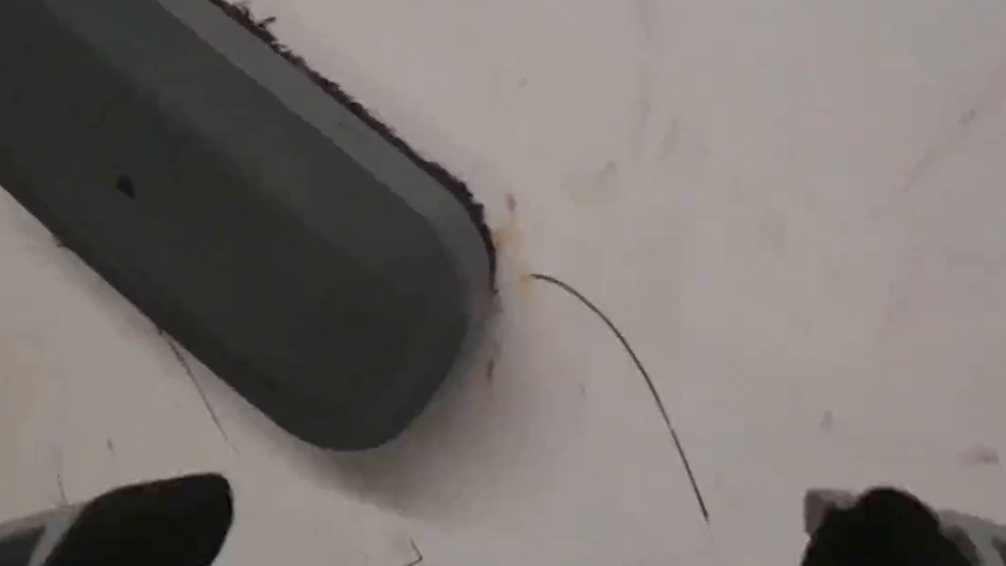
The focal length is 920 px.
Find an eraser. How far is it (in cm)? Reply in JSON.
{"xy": [209, 181], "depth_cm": 16.2}
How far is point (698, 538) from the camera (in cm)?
18.1
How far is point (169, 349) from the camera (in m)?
0.213
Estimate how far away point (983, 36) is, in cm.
13.5
